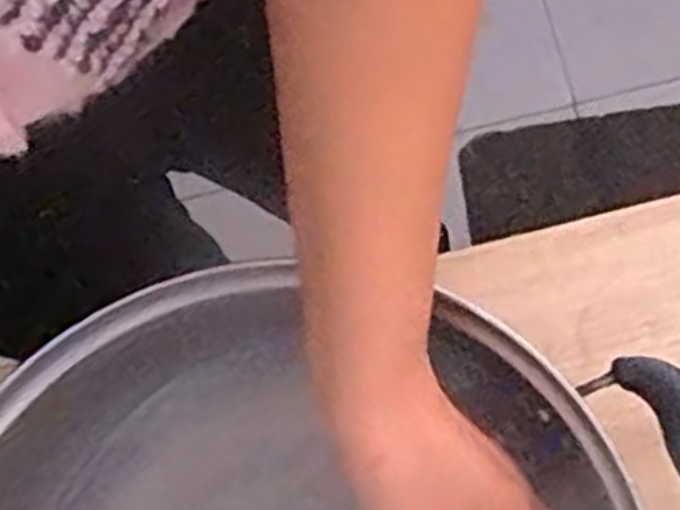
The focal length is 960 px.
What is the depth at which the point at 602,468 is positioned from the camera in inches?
13.27

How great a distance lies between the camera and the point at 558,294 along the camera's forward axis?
0.439 m

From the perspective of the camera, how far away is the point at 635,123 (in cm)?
120.0

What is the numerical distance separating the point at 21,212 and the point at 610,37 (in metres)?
0.868

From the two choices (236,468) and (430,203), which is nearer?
(430,203)

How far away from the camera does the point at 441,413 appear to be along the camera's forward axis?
338 mm

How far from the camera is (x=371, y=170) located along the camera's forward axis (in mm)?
315

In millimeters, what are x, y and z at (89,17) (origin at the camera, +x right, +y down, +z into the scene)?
(-60, -58, 248)

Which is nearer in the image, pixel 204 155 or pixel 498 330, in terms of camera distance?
pixel 498 330

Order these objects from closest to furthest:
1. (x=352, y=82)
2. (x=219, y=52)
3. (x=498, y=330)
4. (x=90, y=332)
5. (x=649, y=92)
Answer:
(x=352, y=82) < (x=498, y=330) < (x=90, y=332) < (x=219, y=52) < (x=649, y=92)

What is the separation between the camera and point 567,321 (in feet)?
1.441

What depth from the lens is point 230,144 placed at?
2.087 ft

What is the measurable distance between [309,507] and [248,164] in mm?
294

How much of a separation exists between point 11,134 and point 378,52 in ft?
0.349

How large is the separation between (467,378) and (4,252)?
1.026 feet

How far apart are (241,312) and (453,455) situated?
120 mm

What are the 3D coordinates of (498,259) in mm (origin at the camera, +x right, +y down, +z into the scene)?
(74, 2, 441)

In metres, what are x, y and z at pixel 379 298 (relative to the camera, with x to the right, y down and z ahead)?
(0.014, 0.015, 0.325)

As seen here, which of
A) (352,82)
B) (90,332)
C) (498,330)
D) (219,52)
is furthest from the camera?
(219,52)

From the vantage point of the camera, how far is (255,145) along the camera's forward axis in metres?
0.638

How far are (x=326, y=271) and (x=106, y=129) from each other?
332mm

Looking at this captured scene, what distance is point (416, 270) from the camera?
32.4 centimetres

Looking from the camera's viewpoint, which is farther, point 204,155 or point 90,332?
point 204,155
